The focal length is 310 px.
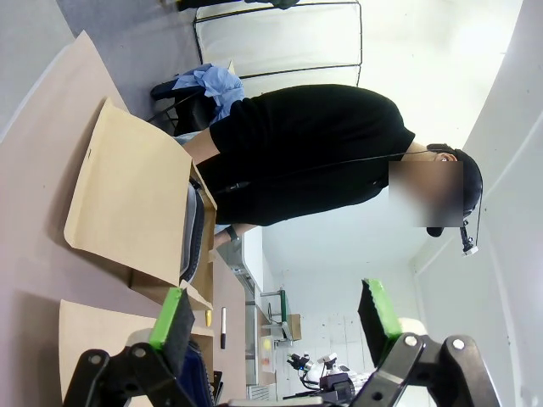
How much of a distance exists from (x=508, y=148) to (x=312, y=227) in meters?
2.290

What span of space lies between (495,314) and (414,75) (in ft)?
7.954

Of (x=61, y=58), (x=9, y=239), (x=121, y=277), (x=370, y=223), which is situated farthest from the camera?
(x=370, y=223)

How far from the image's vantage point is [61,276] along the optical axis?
0.286 metres

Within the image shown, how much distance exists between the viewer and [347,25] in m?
2.380

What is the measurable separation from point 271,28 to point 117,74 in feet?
5.238

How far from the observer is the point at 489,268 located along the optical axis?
2.455 meters

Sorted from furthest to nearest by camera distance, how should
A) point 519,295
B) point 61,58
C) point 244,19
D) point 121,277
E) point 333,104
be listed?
point 244,19 → point 519,295 → point 333,104 → point 121,277 → point 61,58

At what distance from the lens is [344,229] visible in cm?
345.9

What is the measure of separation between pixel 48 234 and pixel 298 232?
10.831 ft

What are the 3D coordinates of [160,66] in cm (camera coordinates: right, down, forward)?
(-84.6, -108.5, 208.2)

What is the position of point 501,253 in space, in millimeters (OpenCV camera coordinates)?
(2175, 425, 2307)

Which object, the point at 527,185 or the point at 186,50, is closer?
the point at 527,185

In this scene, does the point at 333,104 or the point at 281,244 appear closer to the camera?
the point at 333,104

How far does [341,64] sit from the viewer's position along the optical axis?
270.2 centimetres

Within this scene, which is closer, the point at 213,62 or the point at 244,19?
the point at 244,19

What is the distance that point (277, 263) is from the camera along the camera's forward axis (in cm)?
395.5

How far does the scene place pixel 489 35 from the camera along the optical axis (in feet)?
6.682

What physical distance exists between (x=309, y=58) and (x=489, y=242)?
8.355 feet

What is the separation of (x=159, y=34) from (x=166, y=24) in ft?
0.645

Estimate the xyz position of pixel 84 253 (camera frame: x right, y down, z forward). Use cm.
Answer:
(-23.6, 5.7, 33.6)

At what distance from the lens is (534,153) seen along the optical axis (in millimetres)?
1907

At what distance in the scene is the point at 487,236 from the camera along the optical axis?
101.21 inches
